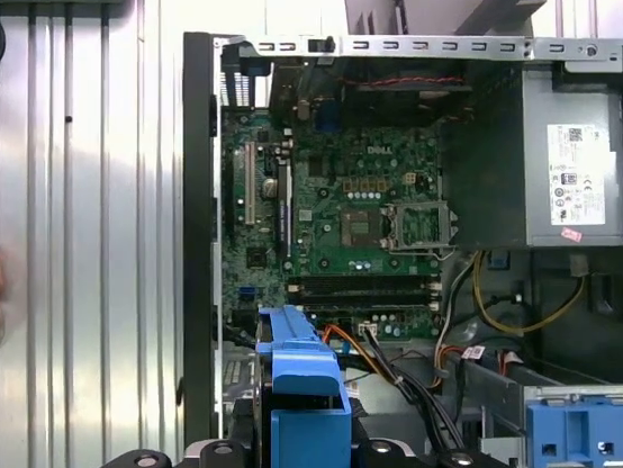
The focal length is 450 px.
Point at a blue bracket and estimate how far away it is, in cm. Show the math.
Position in the image: (308, 438)
Opposite edges: (271, 413), (349, 405)
Span in pixels = √((349 - 271)² + (413 - 405)²) = 78 px
Physical span ≈ 2.1 cm
Distance from the camera = focal length × physical span / span in pixels = 450 × 2.1 / 78 = 12.1 cm
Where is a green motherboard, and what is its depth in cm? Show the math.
Position in the image: (333, 214)
Opposite edges: (322, 324), (337, 133)
Span in pixels = √((337 - 322)² + (324 - 133)²) = 192 px
Physical span ≈ 20.3 cm
Distance from the camera = focal length × physical span / span in pixels = 450 × 20.3 / 192 = 47.6 cm
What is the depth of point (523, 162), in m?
0.340
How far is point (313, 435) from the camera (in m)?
0.113
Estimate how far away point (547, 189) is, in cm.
33.8
